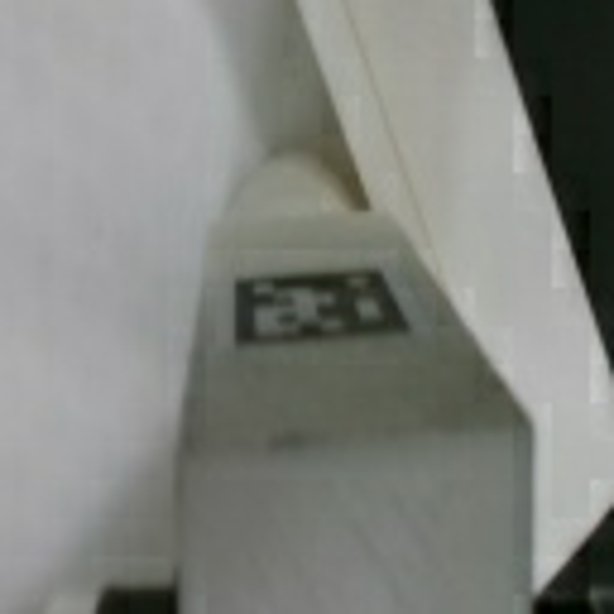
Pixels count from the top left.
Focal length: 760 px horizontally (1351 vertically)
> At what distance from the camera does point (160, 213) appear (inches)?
6.0in, roughly.
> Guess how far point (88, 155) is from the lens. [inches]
About 5.9in from the camera.
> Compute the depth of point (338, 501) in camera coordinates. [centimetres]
Point (338, 501) sits about 6.3cm away.
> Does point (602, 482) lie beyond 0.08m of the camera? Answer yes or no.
yes
